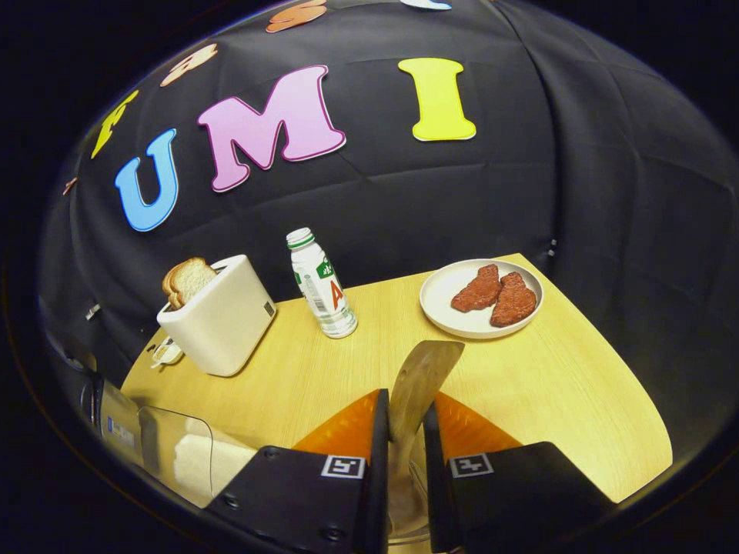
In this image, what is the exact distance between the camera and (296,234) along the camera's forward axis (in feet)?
1.14

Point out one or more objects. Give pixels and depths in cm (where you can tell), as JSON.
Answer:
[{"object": "wooden spoon", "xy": [423, 372]}, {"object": "small bottle", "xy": [317, 284], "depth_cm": 36.0}]

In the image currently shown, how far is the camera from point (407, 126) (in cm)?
48.6

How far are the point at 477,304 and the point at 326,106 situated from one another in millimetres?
591

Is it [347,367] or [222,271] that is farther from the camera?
[222,271]

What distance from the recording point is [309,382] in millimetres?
330

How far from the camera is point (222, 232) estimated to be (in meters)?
0.59

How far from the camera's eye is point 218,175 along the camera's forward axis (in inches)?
20.04

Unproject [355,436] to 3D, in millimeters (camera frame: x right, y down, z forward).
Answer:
(-9, 78, 87)

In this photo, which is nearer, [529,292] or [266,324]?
[529,292]

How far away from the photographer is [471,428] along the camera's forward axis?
8.2 centimetres

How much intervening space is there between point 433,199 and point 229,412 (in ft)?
2.19

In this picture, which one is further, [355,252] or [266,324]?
[355,252]

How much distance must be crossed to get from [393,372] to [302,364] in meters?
0.16

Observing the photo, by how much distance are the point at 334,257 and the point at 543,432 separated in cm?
60.2

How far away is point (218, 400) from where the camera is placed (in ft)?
1.05

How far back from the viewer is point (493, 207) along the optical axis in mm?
587

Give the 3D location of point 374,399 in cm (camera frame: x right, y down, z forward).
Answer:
(0.1, 7.8, 12.5)
